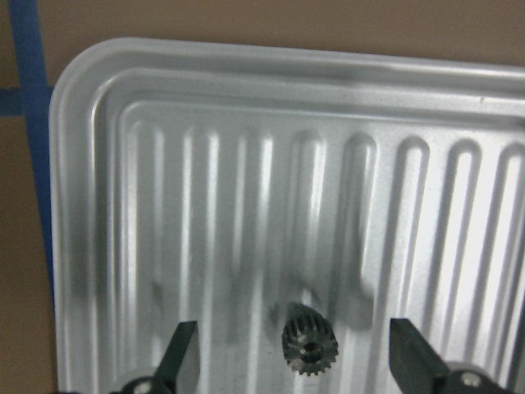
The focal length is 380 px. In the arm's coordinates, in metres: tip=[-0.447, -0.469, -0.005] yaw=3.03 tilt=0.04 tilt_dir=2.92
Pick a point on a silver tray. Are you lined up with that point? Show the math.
Silver tray: at (234, 182)
Going straight down, the gripper lands at: (292, 334)
Error right in the picture ≈ -0.022 m
Error up in the picture ≈ 0.065 m
Picture right, in the arm's axes = (cos(yaw), sin(yaw)) = (cos(3.03), sin(3.03)) = (-0.994, 0.111)
Picture up, in the arm's axes = (-sin(yaw), cos(yaw)) = (-0.111, -0.994)
Move = error right · picture right + error up · picture up = -0.022 · (-0.994, 0.111) + 0.065 · (-0.111, -0.994) = (0.015, -0.067) m
Goal = tip + move = (-0.447, -0.469) + (0.015, -0.067) = (-0.432, -0.536) m
Distance to move = √(0.015² + (-0.067)²) = 0.069 m
Lined up (within 0.02 m)? 0.069 ≥ 0.02, so no
